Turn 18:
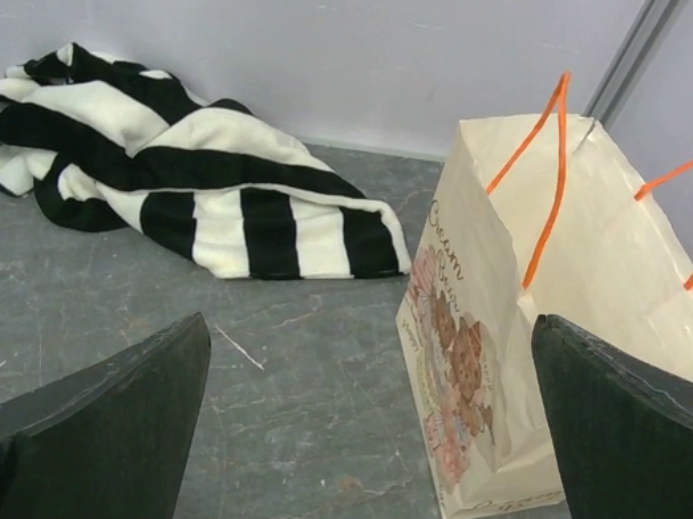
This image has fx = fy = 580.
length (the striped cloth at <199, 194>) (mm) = 464
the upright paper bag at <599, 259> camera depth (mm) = 414
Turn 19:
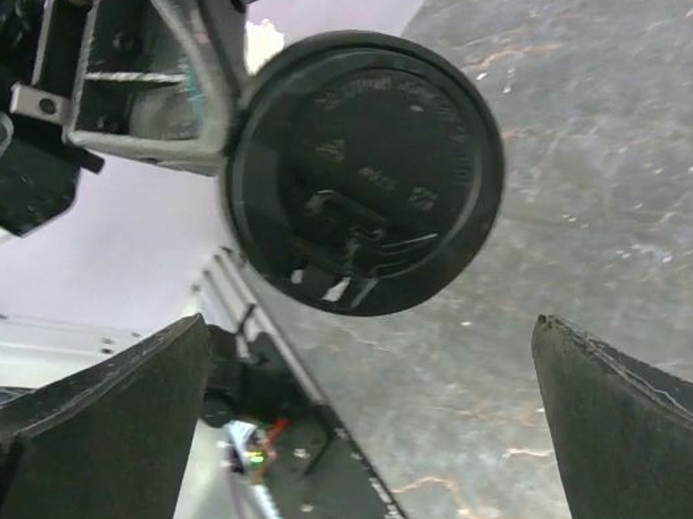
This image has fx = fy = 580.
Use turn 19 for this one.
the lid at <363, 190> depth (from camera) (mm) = 171
